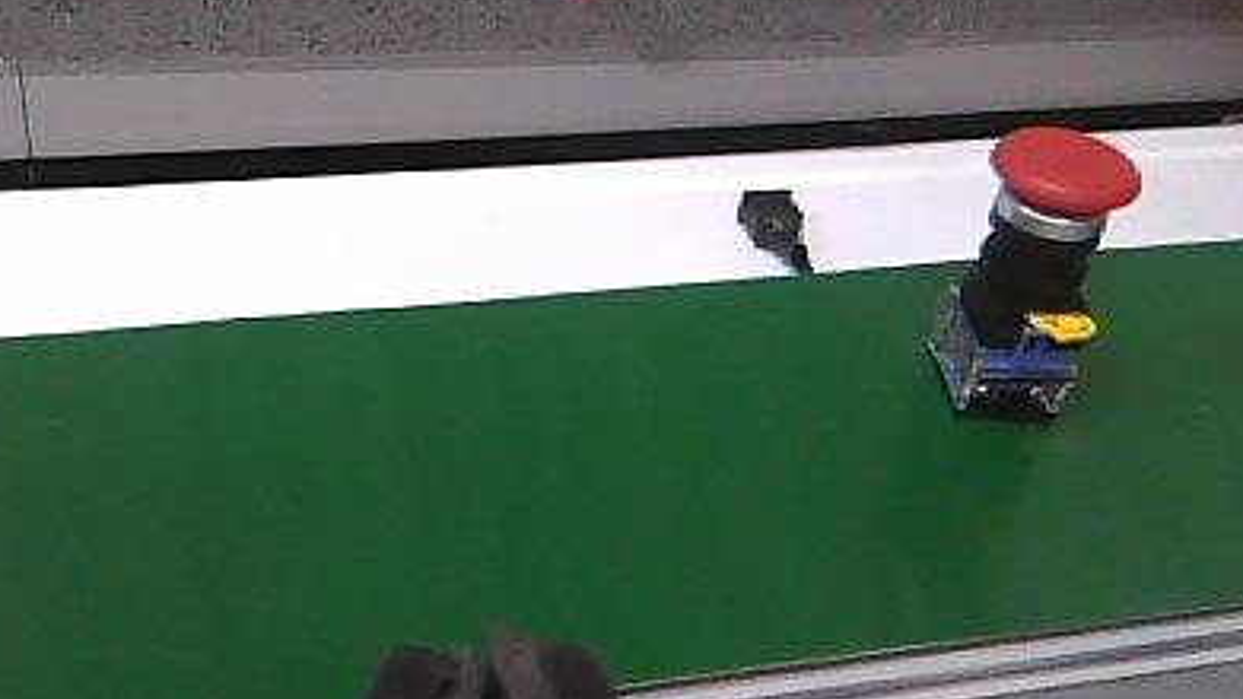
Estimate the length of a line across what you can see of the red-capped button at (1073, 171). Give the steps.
Real size ~ 3.6 cm
Opposite edges: (999, 171), (1136, 171)
Apparent size = 1136 - 999 = 137 px
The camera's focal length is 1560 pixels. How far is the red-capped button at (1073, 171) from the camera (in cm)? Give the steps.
Depth = focal length * real size / apparent size = 1560 * 3.6 / 137 = 41.0 cm
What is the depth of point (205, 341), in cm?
44.2
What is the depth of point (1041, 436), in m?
0.44
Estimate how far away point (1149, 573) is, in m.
0.40
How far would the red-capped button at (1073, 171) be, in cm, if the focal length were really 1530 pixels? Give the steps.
Depth = focal length * real size / apparent size = 1530 * 3.6 / 137 = 40.2 cm
